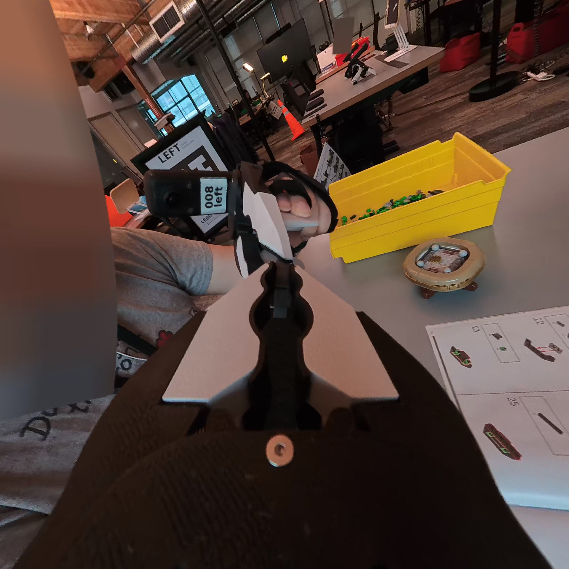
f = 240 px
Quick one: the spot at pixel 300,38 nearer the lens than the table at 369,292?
no
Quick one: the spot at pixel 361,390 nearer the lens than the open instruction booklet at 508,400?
yes
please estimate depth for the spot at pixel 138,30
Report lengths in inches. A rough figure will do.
192 in
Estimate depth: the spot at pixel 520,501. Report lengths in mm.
207 mm
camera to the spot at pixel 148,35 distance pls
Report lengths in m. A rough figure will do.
4.90 m
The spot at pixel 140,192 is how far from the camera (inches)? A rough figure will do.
143 in
